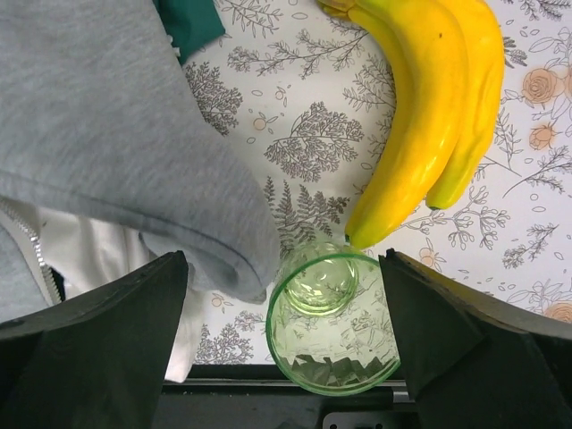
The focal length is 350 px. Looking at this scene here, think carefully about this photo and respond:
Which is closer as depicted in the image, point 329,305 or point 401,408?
point 329,305

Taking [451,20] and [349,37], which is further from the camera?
[349,37]

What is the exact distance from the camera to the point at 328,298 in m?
0.281

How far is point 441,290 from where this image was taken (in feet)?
0.308

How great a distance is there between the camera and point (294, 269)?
189 mm

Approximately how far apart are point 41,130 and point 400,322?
148 mm

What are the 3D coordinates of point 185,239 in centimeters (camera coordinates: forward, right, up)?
(14.3, -4.2, -0.9)

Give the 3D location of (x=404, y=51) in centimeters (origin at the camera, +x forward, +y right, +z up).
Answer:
(21.4, 7.3, 10.4)

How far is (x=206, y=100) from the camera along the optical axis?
0.844 feet

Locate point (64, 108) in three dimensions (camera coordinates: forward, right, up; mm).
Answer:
(137, -88, 44)

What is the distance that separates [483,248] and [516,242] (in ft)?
0.091

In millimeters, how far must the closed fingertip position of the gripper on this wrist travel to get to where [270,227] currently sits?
32

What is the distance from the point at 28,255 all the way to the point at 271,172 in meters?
0.160

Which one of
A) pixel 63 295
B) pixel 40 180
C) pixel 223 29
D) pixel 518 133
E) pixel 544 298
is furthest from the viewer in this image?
pixel 544 298

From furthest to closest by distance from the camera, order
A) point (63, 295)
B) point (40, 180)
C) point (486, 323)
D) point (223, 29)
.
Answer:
point (223, 29), point (63, 295), point (40, 180), point (486, 323)

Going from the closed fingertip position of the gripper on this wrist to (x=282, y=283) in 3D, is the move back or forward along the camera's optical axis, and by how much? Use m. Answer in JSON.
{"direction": "forward", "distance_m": 0.037}

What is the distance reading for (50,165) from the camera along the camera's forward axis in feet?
0.414

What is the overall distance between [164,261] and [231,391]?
0.693 ft

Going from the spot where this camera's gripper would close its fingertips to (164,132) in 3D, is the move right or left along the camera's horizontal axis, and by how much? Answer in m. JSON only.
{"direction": "left", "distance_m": 0.055}

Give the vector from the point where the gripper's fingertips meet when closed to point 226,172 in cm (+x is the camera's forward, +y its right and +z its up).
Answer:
(1.6, -2.7, 3.9)

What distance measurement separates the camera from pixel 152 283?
115 millimetres

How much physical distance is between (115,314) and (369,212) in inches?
6.49

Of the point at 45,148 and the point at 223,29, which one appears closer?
the point at 45,148

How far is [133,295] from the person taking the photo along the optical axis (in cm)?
10.2

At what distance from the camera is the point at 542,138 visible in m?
0.275

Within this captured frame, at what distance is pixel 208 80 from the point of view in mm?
255
